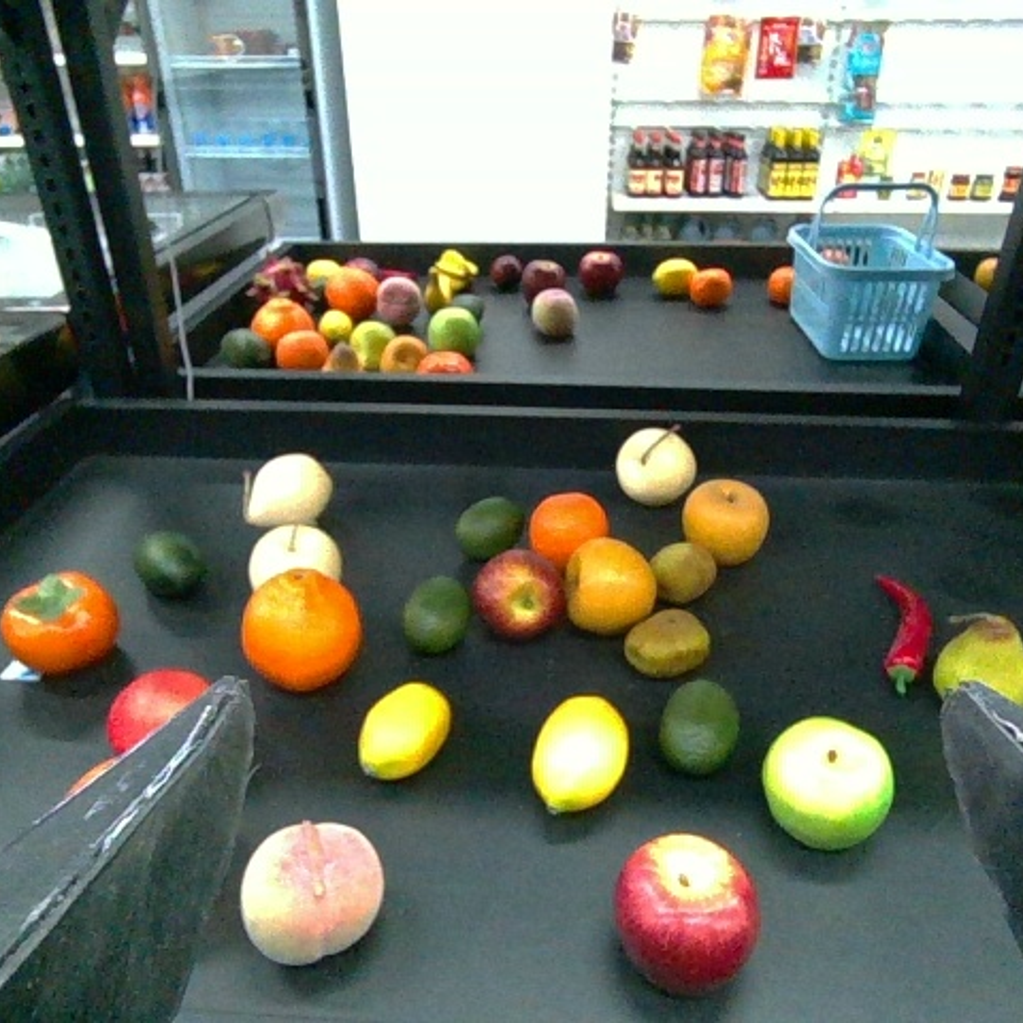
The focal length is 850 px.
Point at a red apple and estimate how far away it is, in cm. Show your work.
Pixel: (687, 915)
Endpoints: (614, 914), (757, 914)
Span in the image = 757 − 614 = 143 px
Actual span ≈ 8.0 cm
Depth = focal length × actual span ÷ span in the image = 850 × 8.0 ÷ 143 = 47.6 cm
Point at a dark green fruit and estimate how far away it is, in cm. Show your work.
Pixel: (697, 727)
Endpoints: (690, 775), (709, 681)
Span in the image = √((709 − 690)² + (775 − 681)²) = 96 px
Actual span ≈ 7.2 cm
Depth = focal length × actual span ÷ span in the image = 850 × 7.2 ÷ 96 = 63.8 cm
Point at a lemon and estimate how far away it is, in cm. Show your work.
Pixel: (580, 751)
Endpoints: (580, 695), (580, 810)
Span in the image = 810 − 695 = 115 px
Actual span ≈ 8.2 cm
Depth = focal length × actual span ÷ span in the image = 850 × 8.2 ÷ 115 = 60.6 cm
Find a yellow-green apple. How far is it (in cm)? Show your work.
Pixel: (825, 783)
Endpoints: (827, 717), (827, 851)
Span in the image = 851 − 717 = 134 px
Actual span ≈ 8.8 cm
Depth = focal length × actual span ÷ span in the image = 850 × 8.8 ÷ 134 = 55.8 cm
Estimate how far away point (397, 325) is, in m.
1.56
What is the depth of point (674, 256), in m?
1.92
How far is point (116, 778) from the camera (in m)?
0.08
